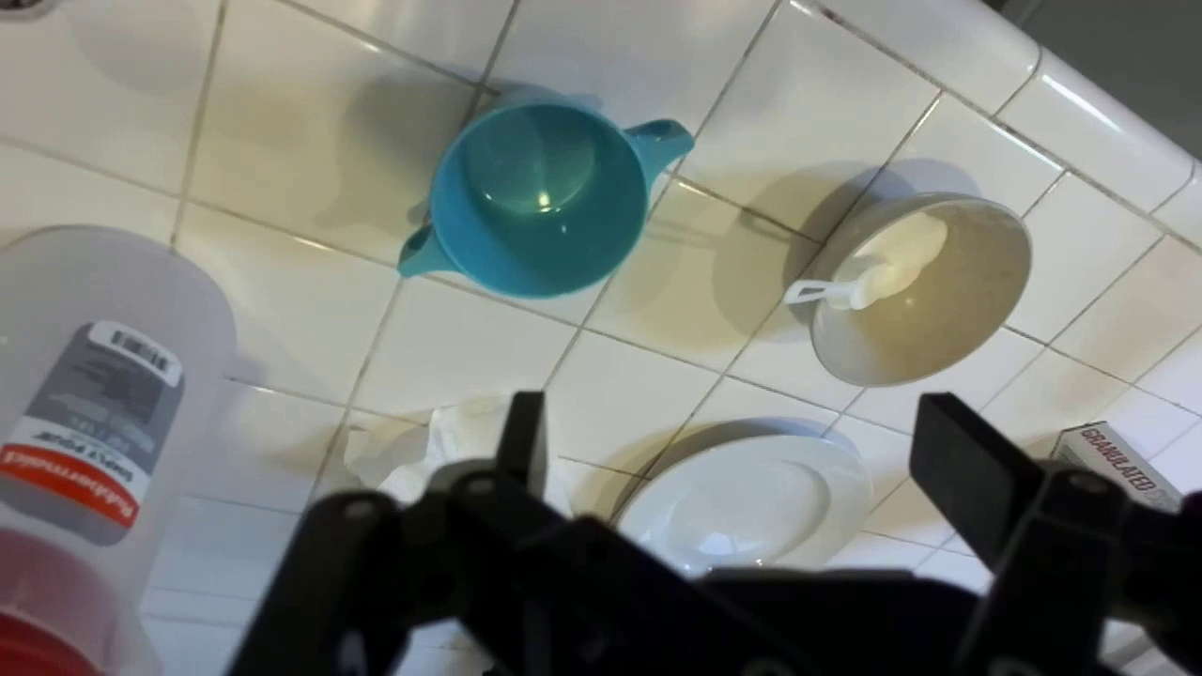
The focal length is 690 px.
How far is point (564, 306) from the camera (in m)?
0.42
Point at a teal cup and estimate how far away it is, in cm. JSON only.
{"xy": [540, 191], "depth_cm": 35.9}
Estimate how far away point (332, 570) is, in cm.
9.4
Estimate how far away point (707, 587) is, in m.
0.09
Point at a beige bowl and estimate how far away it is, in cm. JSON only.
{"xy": [886, 344], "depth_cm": 42.6}
